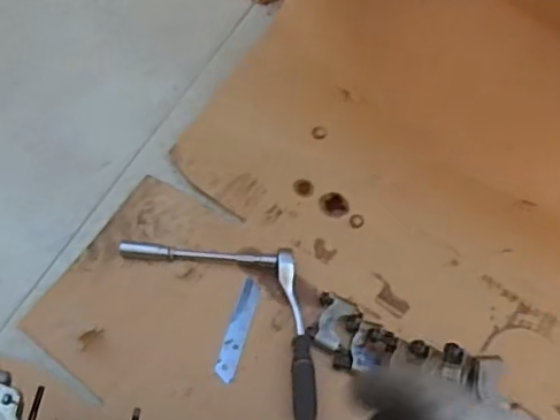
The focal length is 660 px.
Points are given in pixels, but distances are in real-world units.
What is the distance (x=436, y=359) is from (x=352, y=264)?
112 mm

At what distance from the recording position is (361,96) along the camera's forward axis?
70.8 centimetres

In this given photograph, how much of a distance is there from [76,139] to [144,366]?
238 mm

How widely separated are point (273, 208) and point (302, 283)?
0.263 ft

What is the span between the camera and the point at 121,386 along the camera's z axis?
54.5 centimetres

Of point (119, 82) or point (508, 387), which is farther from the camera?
point (119, 82)

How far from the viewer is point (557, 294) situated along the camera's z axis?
2.074 ft

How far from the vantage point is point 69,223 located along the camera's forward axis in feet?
1.996

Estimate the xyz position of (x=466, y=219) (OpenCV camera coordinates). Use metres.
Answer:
(0.173, 0.011, 0.660)

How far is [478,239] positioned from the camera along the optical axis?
64.7 cm

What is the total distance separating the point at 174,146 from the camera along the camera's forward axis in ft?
2.161

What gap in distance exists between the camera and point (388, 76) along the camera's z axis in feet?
2.293

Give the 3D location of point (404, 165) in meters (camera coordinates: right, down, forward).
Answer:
(0.121, -0.043, 0.696)

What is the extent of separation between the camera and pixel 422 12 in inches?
26.55

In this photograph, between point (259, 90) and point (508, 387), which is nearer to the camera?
point (508, 387)

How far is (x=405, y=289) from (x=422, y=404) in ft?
0.947

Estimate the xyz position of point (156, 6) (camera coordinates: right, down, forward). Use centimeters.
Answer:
(-14.0, -22.5, 74.6)

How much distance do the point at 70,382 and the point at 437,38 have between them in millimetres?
469

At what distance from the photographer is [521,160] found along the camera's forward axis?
2.190ft

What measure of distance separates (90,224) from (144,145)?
0.326 ft
